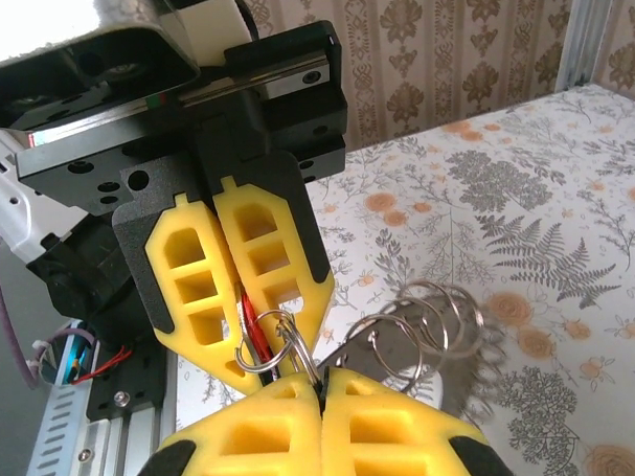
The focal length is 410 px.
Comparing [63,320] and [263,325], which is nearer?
[263,325]

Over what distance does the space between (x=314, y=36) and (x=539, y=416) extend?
31.9 centimetres

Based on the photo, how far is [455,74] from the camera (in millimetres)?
699

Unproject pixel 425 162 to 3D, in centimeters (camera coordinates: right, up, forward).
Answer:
(15.6, 10.9, 59.1)

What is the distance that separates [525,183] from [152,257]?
51.3 cm

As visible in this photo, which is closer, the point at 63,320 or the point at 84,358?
the point at 84,358

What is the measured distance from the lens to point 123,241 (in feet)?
0.373

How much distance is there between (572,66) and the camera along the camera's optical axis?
0.722 metres

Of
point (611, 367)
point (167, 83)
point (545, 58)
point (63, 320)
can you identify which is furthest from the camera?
point (545, 58)

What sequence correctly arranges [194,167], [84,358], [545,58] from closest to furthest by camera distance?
[194,167], [84,358], [545,58]

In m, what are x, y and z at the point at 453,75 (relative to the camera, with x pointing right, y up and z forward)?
(0.234, 0.279, 0.699)

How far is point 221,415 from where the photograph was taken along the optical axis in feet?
0.233

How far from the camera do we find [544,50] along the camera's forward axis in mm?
711

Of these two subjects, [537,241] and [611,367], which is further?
[537,241]

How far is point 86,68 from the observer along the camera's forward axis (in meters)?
0.073

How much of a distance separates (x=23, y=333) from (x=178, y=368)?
0.224 meters

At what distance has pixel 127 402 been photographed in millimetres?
370

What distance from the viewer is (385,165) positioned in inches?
23.73

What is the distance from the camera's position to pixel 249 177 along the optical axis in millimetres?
114

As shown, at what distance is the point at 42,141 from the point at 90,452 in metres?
0.336

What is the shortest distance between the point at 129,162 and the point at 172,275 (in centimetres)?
3.6

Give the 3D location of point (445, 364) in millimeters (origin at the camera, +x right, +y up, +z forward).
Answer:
(111, -110, 354)
